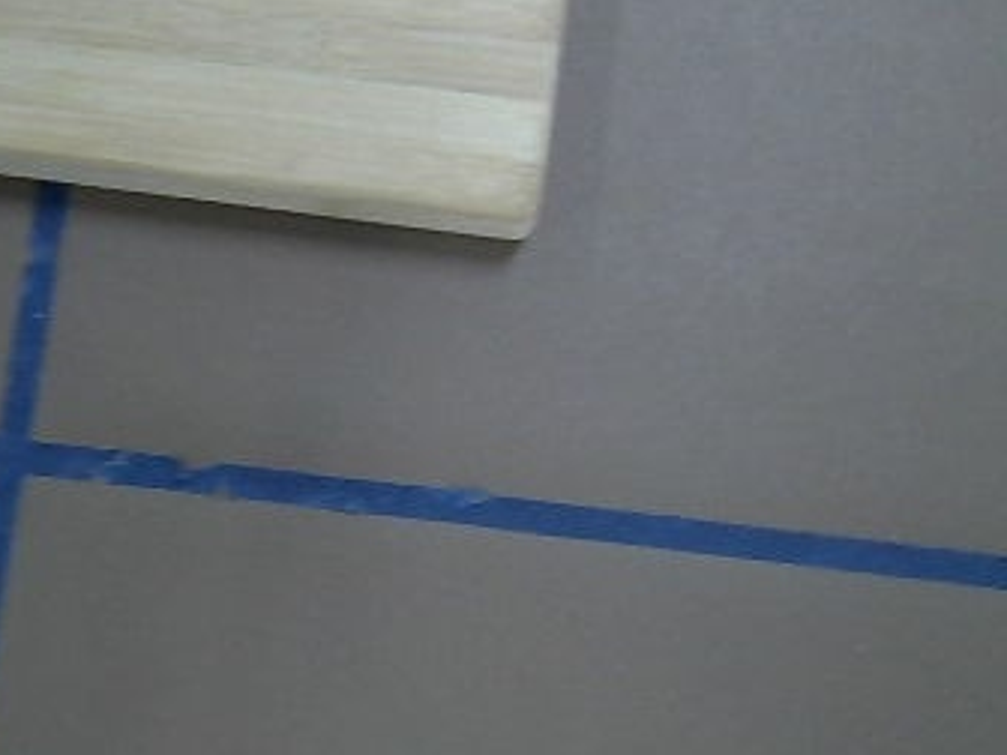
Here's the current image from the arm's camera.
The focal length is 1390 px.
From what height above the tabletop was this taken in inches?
It's 15.4 in up.
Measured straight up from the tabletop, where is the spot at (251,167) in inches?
Its height is 0.7 in.
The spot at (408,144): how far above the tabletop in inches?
Its height is 0.7 in.
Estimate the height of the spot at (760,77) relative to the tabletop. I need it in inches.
It's 0.0 in up.
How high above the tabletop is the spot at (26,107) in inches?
Its height is 0.7 in.
